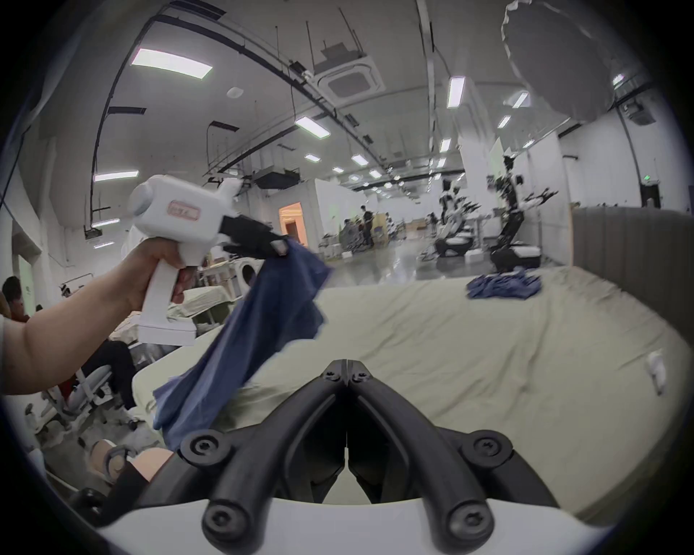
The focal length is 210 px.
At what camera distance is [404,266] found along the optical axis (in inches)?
155.67

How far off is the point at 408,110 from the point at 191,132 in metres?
7.411

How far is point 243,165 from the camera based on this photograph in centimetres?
661.3

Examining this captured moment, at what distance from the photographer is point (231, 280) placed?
336.4 centimetres

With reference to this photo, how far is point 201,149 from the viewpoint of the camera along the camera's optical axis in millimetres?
5381

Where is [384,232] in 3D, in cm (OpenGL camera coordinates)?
(138.2, 169.1, -745.2)

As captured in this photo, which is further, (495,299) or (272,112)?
(272,112)

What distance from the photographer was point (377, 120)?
6.280 m

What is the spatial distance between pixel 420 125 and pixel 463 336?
8.898 meters

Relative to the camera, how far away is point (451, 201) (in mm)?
3558

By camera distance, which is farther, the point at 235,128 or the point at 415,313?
the point at 235,128

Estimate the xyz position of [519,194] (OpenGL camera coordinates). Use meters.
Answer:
(2.080, 1.003, -1.758)

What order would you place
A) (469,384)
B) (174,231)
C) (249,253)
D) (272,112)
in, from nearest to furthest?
(174,231) → (249,253) → (469,384) → (272,112)

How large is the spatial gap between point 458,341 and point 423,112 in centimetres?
845.6

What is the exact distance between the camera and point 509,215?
2.010 meters

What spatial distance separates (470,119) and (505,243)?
509.1 centimetres

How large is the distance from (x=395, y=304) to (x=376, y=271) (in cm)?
319.3

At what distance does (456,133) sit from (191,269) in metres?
8.053

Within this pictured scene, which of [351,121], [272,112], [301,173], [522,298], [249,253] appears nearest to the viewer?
[249,253]

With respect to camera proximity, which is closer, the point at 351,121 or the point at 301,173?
the point at 351,121

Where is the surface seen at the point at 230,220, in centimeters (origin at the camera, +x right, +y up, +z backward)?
(-13.7, 6.7, -21.2)

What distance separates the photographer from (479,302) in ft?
2.259

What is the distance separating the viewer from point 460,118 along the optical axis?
4.385m
